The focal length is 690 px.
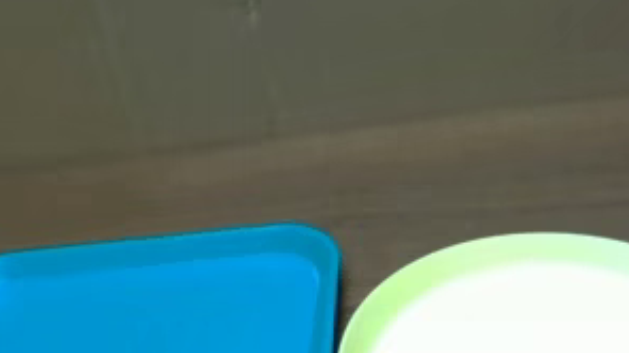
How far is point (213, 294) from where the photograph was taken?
445mm

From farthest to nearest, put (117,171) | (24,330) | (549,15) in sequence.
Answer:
(117,171)
(549,15)
(24,330)

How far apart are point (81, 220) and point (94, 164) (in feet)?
0.39

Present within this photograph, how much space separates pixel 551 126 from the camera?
1.882 ft

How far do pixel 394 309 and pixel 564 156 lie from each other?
0.756ft

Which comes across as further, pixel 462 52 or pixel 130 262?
pixel 462 52

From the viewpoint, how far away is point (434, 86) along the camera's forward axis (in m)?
0.62

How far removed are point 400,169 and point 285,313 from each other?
0.19m

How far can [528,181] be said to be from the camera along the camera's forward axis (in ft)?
1.65

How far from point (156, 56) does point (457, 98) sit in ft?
0.93

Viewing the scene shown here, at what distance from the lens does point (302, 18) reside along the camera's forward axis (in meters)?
0.61

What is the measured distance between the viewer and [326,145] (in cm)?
62.4

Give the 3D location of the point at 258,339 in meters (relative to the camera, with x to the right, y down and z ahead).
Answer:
(-0.033, 0.093, 0.398)

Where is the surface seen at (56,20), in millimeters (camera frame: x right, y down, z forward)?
(-251, -152, 646)

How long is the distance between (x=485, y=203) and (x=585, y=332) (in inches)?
6.01

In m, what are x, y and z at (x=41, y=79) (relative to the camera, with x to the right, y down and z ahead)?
(-0.278, -0.098, 0.678)

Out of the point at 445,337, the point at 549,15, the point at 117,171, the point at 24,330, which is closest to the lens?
the point at 445,337

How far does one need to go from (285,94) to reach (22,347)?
1.077 feet

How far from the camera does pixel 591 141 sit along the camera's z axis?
0.54m

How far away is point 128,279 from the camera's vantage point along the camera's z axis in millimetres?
480

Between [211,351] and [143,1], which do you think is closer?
[211,351]

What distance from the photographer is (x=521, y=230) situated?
1.484 ft

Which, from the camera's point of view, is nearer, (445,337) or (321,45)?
(445,337)
